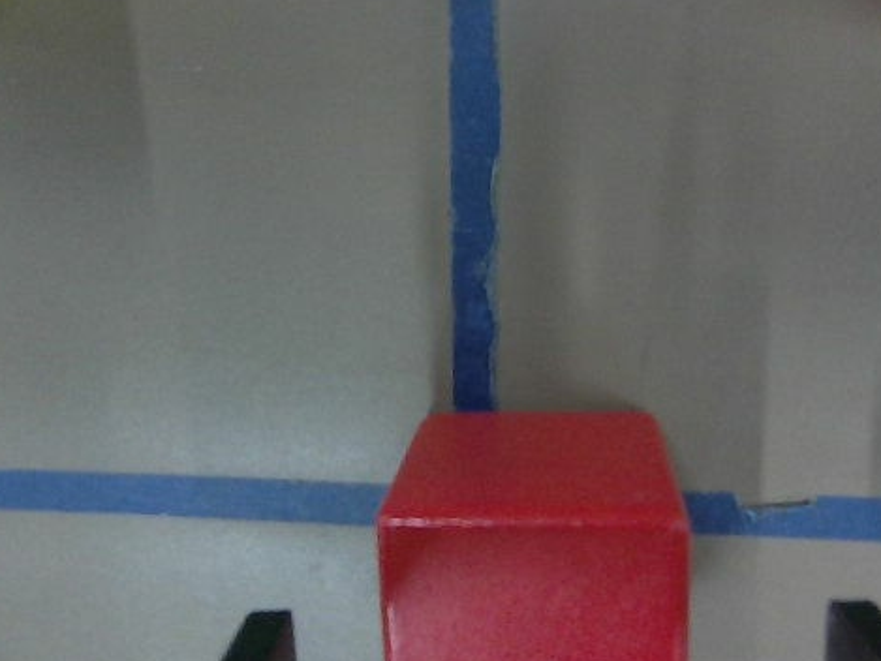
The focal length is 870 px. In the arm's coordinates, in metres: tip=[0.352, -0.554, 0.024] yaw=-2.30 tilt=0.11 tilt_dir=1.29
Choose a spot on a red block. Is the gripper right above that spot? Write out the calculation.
Red block: pixel (534, 581)
Spot straight below the gripper: (554, 624)
Gap right in the image ≈ -0.002 m
Gap up in the image ≈ 0.019 m
Image right, in the arm's axes = (cos(yaw), sin(yaw)) = (cos(-2.30), sin(-2.30)) = (-0.666, -0.746)
Image up, in the arm's axes = (-sin(yaw), cos(yaw)) = (0.746, -0.666)
Move = gap right * image right + gap up * image up = -0.002 * (-0.666, -0.746) + 0.019 * (0.746, -0.666) = (0.016, -0.011) m
Target = tip + move = (0.352, -0.554) + (0.016, -0.011) = (0.368, -0.565) m
Distance to move = sqrt(0.016^2 + (-0.011)^2) = 0.019 m
Lined up (within 0.02 m)? 0.019 < 0.02, so yes
